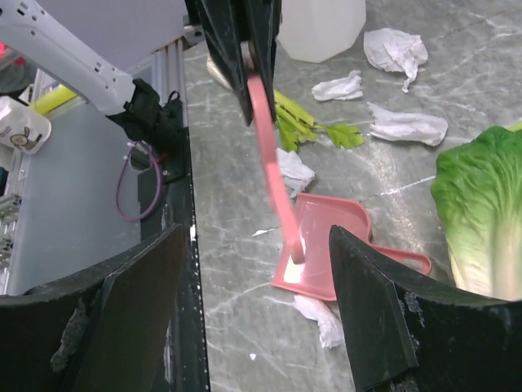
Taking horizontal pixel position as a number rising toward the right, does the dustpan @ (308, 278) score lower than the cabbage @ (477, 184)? yes
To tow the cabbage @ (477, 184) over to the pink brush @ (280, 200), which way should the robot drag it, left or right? left
